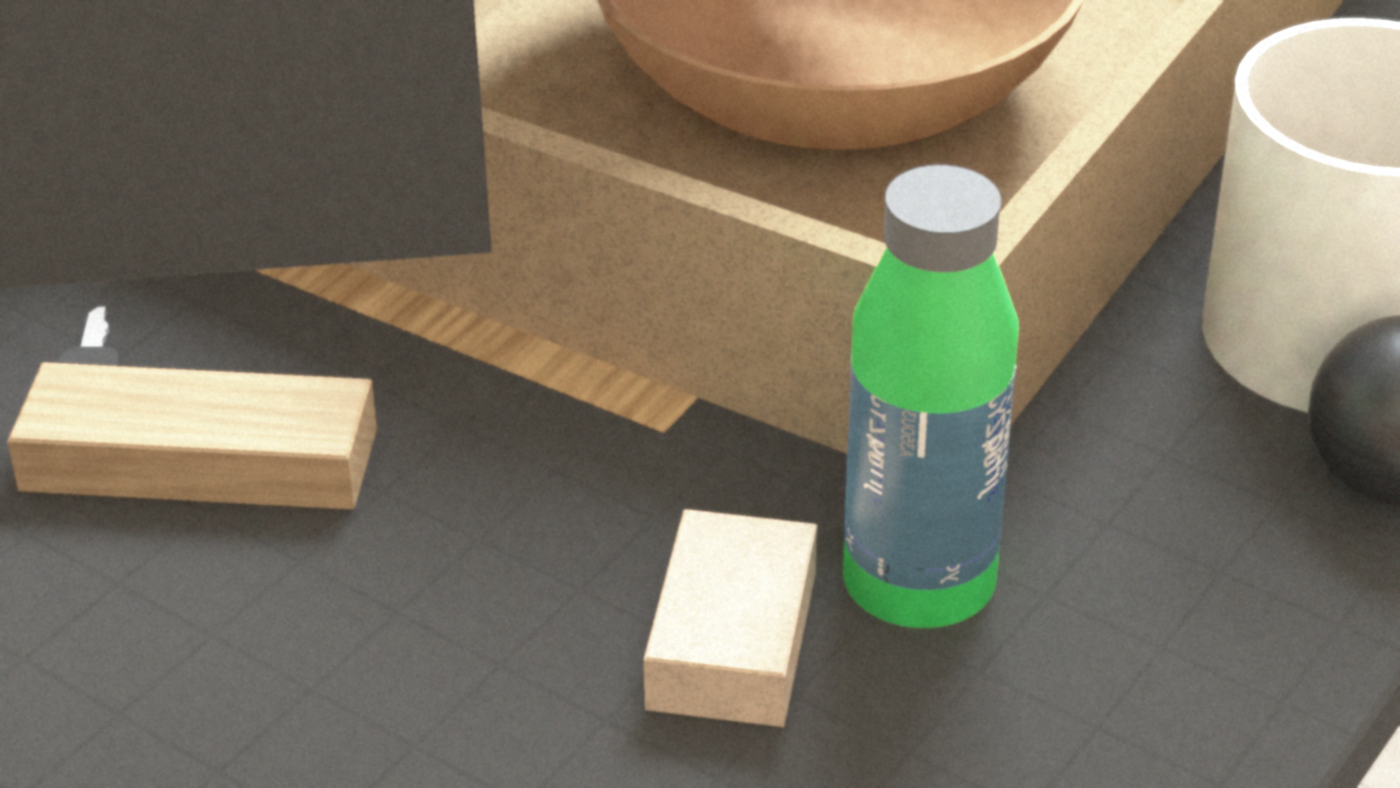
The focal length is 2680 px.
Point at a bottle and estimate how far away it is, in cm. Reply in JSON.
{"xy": [930, 405], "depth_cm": 71.6}
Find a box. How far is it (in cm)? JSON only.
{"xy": [731, 618], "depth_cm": 74.2}
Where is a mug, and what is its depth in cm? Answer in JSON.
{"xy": [1305, 206], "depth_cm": 79.8}
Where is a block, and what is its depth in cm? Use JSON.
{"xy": [194, 435], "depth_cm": 80.3}
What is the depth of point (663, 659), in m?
0.731
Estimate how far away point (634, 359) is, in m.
0.855
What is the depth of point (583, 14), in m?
1.021
